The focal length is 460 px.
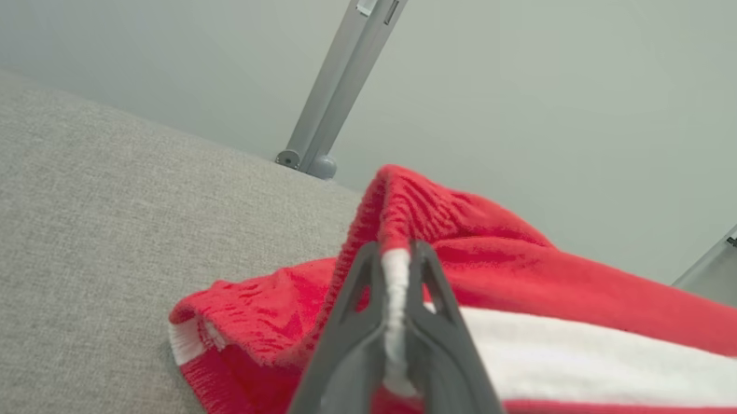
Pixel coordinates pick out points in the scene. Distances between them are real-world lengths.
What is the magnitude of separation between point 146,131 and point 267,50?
0.335 meters

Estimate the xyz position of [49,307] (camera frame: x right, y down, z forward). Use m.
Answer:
(-0.135, 0.042, 0.192)

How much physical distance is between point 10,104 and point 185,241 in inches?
6.24

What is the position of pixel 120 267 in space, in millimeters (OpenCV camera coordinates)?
(-122, 30, 226)

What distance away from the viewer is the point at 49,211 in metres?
0.235

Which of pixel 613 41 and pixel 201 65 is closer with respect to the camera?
pixel 201 65

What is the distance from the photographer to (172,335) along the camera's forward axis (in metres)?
0.205

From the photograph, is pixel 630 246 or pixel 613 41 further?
pixel 630 246

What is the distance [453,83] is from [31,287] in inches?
25.65

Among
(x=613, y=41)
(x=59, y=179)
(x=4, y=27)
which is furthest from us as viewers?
(x=613, y=41)

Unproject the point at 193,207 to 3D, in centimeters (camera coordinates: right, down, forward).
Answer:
(-11.0, 0.0, 29.1)

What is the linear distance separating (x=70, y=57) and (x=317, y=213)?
1.532 feet

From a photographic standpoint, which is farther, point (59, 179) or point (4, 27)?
point (4, 27)

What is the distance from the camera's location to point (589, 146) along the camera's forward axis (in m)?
0.852

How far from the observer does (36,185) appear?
24.6 centimetres

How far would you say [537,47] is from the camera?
73.0cm

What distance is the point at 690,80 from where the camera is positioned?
32.40 inches

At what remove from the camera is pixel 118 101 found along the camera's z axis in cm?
63.9

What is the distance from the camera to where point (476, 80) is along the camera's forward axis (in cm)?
73.8

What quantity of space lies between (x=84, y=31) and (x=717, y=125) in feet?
3.648

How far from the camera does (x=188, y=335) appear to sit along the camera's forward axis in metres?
0.203

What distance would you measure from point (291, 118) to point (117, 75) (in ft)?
0.786

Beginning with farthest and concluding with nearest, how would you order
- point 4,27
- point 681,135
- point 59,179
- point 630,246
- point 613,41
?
point 630,246 > point 681,135 > point 613,41 > point 4,27 > point 59,179
